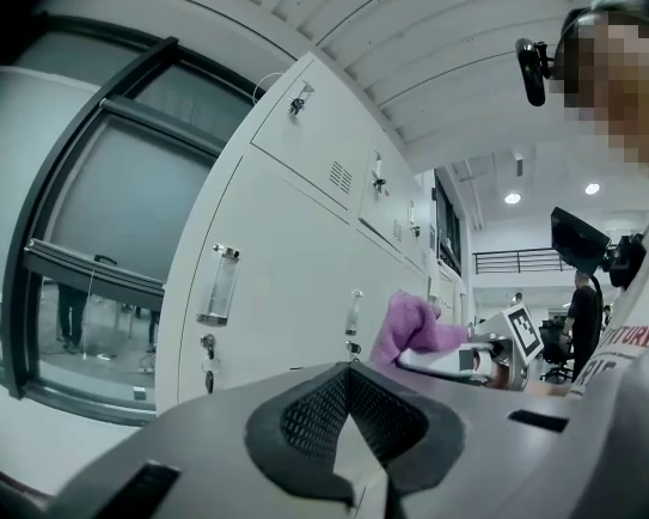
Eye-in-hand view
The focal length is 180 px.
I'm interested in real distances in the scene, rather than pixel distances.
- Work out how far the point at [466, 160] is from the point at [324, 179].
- 509.0 cm
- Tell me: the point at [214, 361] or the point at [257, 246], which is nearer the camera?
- the point at [214, 361]
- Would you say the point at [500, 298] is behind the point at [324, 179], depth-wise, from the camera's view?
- yes
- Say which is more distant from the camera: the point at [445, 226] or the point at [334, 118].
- the point at [445, 226]
